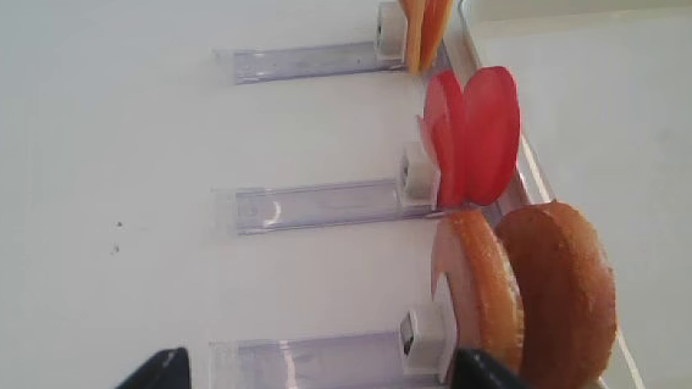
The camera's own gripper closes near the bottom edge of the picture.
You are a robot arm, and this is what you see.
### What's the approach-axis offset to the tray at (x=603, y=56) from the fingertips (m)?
Roughly 0.382 m.

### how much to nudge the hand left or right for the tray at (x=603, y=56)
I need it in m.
Right: 0.226 m.

